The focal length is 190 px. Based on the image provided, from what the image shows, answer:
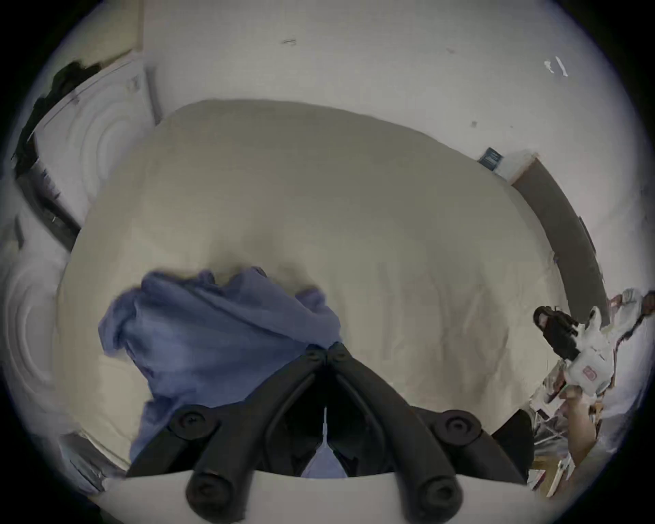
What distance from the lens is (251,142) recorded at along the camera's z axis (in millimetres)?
421

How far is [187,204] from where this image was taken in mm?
299

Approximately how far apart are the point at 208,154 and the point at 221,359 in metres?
0.459

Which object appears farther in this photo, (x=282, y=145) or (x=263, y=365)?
(x=282, y=145)

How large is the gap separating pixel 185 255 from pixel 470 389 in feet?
1.886

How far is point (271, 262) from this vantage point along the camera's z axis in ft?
0.941

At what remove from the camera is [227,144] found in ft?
1.321

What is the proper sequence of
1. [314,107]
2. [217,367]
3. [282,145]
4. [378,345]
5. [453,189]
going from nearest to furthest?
[217,367] < [378,345] < [282,145] < [453,189] < [314,107]

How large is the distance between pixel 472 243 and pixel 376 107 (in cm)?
73.9

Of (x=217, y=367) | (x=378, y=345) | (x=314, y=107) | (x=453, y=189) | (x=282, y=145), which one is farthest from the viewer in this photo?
(x=314, y=107)

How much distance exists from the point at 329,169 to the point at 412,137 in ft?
1.881

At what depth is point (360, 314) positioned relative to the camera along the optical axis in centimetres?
28.2

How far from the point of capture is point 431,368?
0.875ft

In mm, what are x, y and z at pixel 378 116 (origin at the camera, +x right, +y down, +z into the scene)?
(241, -695, 728)

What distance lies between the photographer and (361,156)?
18.91 inches

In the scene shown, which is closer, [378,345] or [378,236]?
[378,345]

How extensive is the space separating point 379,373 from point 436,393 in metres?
0.125

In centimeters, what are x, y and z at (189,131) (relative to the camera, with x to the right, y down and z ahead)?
(-44.4, -42.4, 42.0)

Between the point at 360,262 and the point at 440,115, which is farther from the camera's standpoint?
the point at 440,115

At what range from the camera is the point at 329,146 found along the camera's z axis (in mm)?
471

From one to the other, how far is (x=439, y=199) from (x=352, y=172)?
0.856 ft

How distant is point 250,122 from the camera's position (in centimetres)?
48.2

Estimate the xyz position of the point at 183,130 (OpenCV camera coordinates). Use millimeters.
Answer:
(-479, -440, 419)
